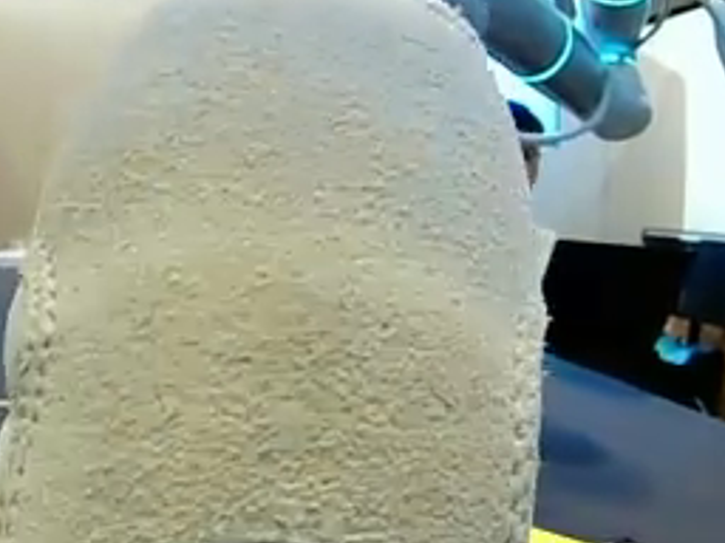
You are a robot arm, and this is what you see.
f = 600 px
Prompt: Using depth, how far is point (700, 295) from point (666, 374), in metres? Round it. Digits only.
Response: 0.5

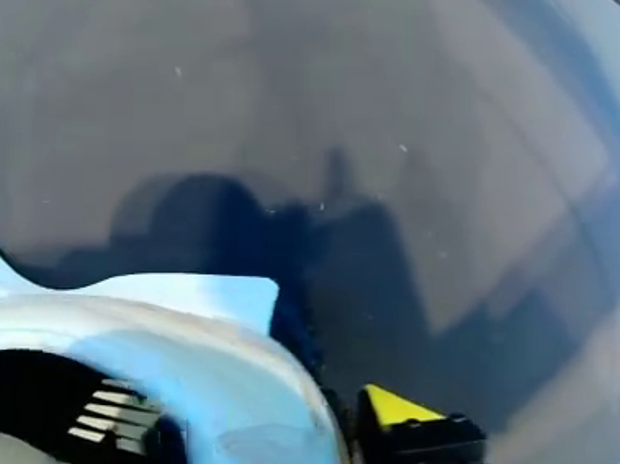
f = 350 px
Prompt: Using depth, how far is point (249, 227) from point (557, 321), in metres? Round it. Digits only.
Response: 0.2

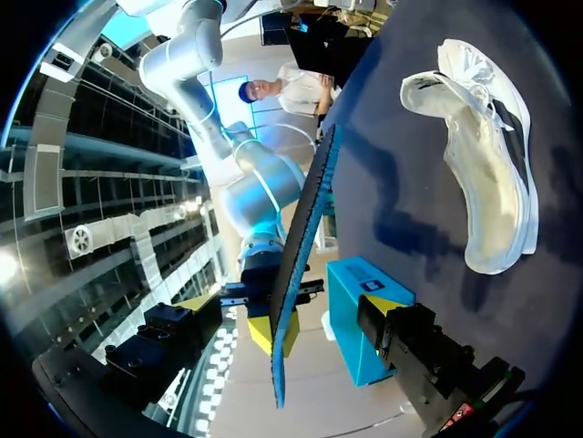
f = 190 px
Prompt: Using depth, how far is point (352, 202) from point (203, 370), in metres? Round it. Digits only.
Response: 5.9

